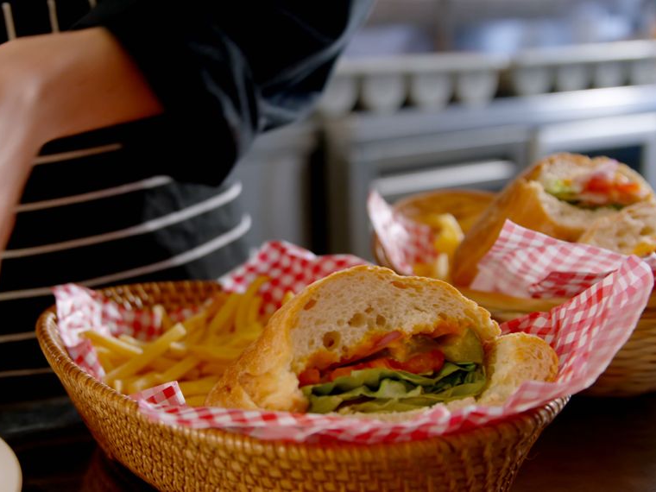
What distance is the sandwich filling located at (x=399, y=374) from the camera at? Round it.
About 0.60 m
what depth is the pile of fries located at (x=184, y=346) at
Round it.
About 0.74 m
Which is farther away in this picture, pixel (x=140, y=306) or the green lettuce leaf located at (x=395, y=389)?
Pixel (x=140, y=306)
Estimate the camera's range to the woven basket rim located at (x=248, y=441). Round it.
About 0.54 m
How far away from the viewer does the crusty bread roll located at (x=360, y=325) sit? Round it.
About 0.62 m
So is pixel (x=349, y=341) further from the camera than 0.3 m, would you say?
Yes
